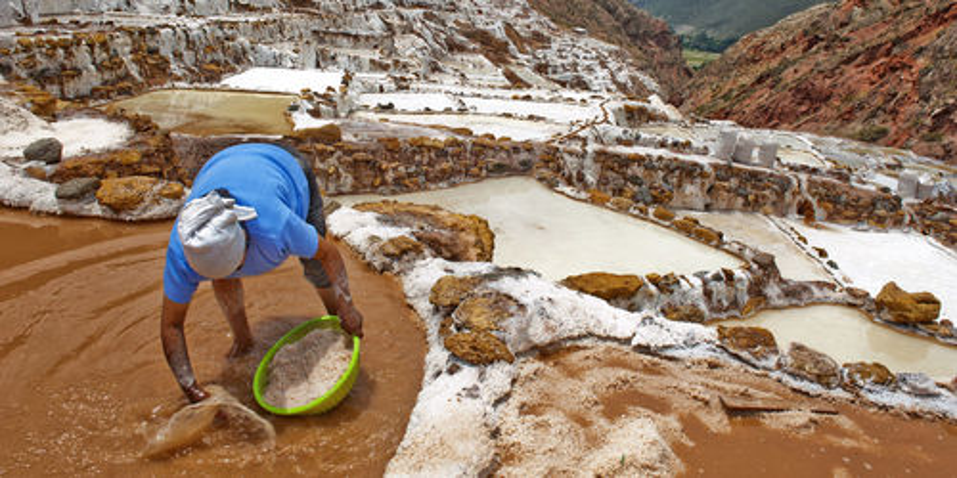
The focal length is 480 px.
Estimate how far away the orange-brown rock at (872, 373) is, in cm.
340.2
